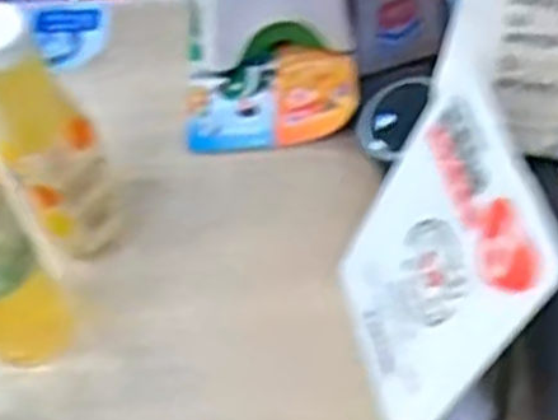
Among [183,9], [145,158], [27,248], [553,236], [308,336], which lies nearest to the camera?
[553,236]

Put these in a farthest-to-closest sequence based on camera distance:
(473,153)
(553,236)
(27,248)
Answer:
1. (27,248)
2. (473,153)
3. (553,236)

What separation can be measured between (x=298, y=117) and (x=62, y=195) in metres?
0.199

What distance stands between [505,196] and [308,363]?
238mm

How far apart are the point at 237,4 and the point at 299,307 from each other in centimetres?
24.9

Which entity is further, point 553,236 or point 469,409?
point 469,409

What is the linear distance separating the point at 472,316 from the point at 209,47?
1.238 ft

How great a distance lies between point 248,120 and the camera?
2.623 ft

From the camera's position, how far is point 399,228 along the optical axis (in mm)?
612

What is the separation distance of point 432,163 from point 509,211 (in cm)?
8.2

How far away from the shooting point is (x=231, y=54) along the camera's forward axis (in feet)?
2.677

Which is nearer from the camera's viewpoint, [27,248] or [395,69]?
[27,248]

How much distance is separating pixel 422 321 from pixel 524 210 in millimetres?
123

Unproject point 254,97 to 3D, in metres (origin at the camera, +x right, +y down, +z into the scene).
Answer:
(-0.019, -0.091, 0.811)

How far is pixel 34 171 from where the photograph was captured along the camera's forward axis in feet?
2.140

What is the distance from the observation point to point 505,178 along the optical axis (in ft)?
1.680

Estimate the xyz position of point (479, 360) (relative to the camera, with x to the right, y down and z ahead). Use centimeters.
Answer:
(10.8, 8.1, 52.6)

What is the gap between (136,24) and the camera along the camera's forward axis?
0.876 metres

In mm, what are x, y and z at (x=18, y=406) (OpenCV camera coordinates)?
(-175, 133, 672)

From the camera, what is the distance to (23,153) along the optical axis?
63.7cm

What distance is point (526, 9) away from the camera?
55.5 centimetres

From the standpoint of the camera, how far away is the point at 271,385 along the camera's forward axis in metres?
0.690

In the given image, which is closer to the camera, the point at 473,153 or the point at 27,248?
the point at 473,153
